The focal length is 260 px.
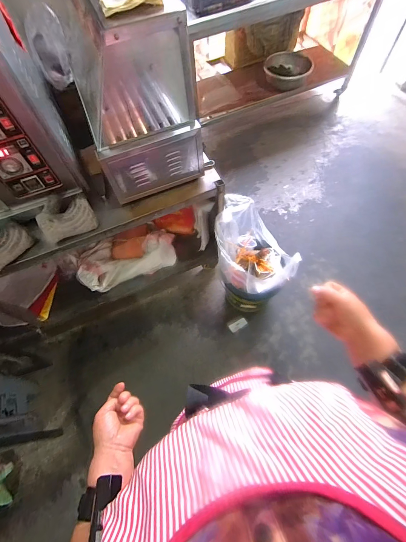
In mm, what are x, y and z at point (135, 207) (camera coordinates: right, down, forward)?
(-250, -236, 950)

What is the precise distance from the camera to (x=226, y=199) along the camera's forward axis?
1174 mm

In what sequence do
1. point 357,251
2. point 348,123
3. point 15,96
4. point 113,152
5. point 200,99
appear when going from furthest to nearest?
point 348,123 > point 200,99 > point 357,251 > point 113,152 > point 15,96

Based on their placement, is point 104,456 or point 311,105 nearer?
point 104,456

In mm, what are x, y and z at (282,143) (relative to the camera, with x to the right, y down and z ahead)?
(681, -1090, 2185)

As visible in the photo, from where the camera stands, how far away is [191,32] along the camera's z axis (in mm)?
1458

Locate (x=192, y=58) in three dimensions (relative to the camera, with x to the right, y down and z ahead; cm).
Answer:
(-6.4, -126.0, 151.8)

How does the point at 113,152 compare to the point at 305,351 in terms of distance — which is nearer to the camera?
the point at 113,152

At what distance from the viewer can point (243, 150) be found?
213.4 centimetres

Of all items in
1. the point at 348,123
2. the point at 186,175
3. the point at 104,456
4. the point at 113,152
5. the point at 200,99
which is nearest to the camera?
the point at 104,456

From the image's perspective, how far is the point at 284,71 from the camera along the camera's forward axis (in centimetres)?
202.7

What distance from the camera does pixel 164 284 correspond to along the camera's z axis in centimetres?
153.8

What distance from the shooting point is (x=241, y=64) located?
7.039ft

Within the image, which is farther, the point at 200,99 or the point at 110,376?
the point at 200,99

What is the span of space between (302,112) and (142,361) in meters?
2.292

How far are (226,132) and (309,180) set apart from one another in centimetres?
74.9

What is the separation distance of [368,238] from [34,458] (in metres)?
2.213

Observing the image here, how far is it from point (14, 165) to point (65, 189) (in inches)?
6.45

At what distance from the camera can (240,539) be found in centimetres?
18.2

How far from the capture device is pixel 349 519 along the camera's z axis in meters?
0.176

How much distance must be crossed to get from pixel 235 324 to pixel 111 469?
109.5 cm

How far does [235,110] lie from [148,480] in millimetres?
2271

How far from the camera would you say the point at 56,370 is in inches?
52.14
